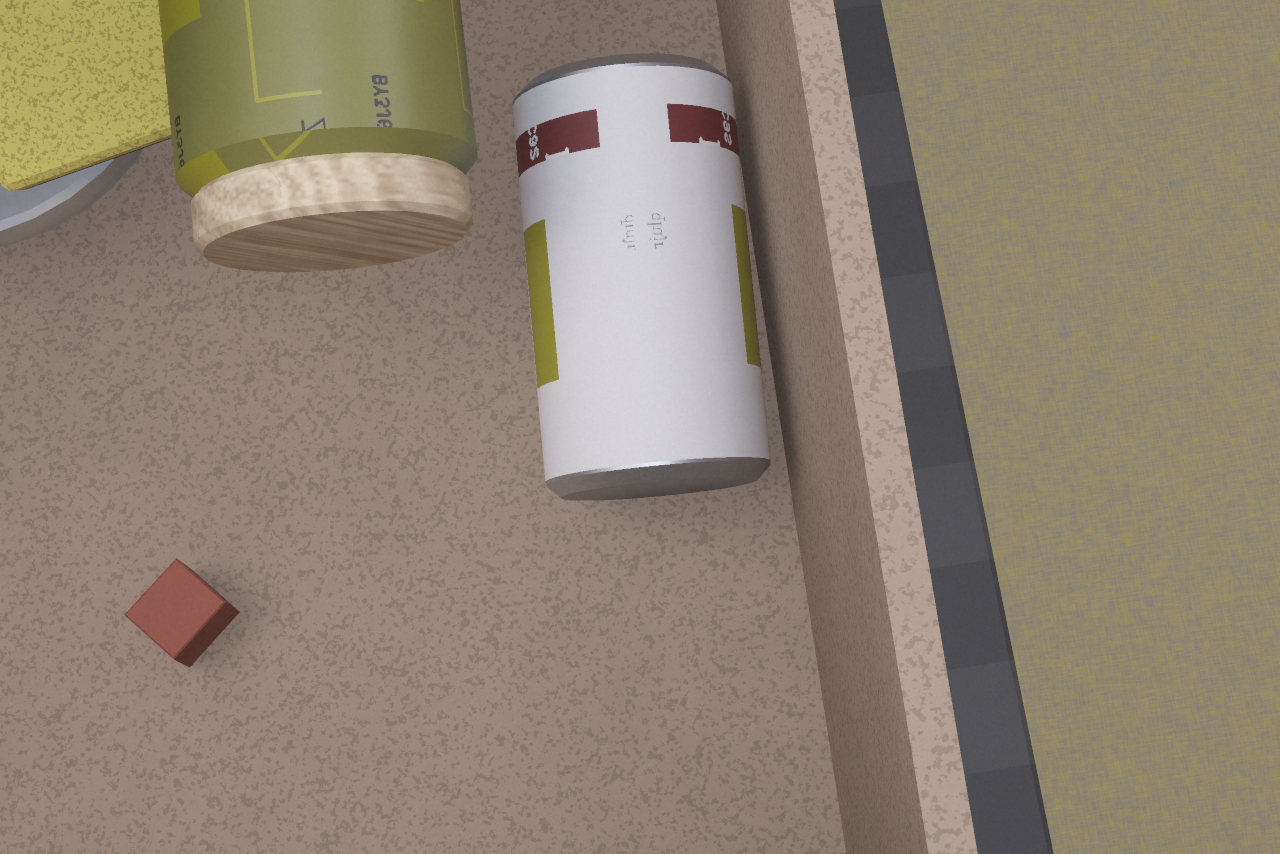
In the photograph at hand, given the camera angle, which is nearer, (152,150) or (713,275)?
(713,275)

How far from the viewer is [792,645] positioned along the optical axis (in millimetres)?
581

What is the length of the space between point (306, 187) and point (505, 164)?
15.3cm

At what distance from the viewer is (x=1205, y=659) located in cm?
146.3

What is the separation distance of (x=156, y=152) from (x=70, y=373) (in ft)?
0.255

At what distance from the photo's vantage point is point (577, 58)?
62.8 centimetres

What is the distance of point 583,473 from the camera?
1.756 ft

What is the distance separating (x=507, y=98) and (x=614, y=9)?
0.047 meters

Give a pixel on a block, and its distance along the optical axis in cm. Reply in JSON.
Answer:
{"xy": [182, 613], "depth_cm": 56.3}

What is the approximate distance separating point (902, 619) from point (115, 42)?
276 mm

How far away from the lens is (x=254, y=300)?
1.996 feet

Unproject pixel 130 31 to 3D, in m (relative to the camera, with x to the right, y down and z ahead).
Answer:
(-0.141, -0.109, 0.531)

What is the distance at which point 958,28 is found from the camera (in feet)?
5.219

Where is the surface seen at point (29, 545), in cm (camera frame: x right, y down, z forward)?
(-18.8, 3.6, 59.0)

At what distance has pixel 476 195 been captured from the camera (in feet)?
2.023

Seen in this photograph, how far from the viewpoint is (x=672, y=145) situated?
54.0cm

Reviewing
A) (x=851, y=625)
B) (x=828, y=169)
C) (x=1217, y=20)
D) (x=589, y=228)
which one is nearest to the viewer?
(x=828, y=169)
